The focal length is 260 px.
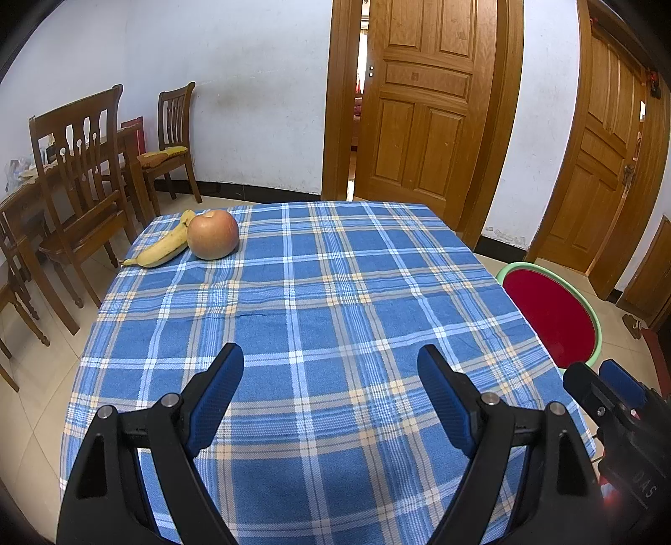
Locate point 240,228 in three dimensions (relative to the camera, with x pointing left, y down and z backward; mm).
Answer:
(148, -79, -392)

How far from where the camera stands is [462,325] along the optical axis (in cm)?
26.4

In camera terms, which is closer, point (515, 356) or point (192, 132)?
point (515, 356)

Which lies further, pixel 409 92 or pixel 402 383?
pixel 409 92

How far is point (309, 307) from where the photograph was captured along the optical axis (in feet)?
0.902

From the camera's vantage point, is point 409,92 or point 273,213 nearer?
point 273,213

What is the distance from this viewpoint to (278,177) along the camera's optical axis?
1.535 m

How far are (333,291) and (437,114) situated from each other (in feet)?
4.818

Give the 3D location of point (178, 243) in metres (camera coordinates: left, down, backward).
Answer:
(0.217, -0.048, -0.314)

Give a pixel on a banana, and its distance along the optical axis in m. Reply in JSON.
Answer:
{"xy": [161, 247], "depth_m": 0.297}

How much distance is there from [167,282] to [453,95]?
1593mm

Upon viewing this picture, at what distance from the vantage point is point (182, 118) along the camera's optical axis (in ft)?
4.082

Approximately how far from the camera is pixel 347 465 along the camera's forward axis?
0.156 m

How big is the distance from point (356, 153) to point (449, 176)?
0.700m

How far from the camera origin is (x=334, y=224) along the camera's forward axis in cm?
41.5

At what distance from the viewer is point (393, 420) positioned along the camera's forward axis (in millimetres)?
185

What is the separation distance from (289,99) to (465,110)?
99.6cm

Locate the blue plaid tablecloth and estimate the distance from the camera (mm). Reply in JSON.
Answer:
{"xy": [318, 294], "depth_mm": 289}

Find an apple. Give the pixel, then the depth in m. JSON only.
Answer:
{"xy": [213, 233], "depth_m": 0.293}

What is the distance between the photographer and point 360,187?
5.755 ft
